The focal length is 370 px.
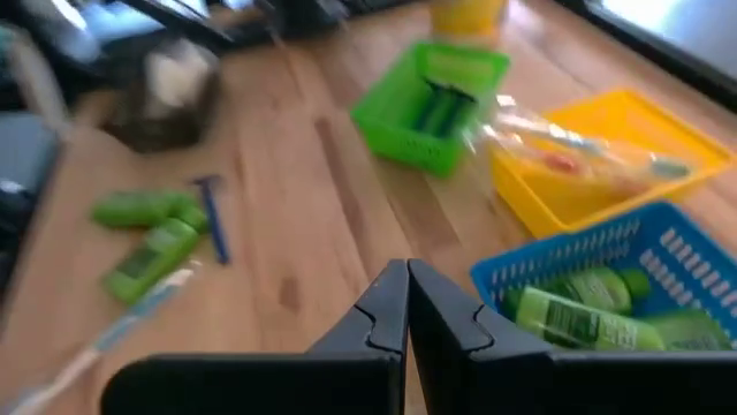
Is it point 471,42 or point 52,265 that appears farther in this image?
point 471,42

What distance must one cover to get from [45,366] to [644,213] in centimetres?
46.9

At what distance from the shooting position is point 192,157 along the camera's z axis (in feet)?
1.437

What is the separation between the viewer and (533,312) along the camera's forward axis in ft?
0.729

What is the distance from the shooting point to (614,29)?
1.590 feet

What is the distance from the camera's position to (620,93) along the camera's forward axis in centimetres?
32.8

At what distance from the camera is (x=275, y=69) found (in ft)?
1.778

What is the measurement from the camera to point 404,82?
42.2 centimetres

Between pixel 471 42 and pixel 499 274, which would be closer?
pixel 499 274

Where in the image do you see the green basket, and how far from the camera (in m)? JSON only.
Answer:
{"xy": [432, 85], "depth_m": 0.444}

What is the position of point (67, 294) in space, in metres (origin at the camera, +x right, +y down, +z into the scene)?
(-0.280, 0.079, 0.336)

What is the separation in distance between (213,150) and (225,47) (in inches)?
9.16

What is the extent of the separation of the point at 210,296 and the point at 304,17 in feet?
1.483

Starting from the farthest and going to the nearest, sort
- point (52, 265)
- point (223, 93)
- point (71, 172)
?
point (223, 93) > point (71, 172) > point (52, 265)

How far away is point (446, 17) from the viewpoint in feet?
1.618

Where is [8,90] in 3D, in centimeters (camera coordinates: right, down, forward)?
(-54.9, -17.5, 55.4)

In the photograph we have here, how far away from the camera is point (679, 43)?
0.434 metres

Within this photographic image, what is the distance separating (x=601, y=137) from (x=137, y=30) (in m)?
0.700
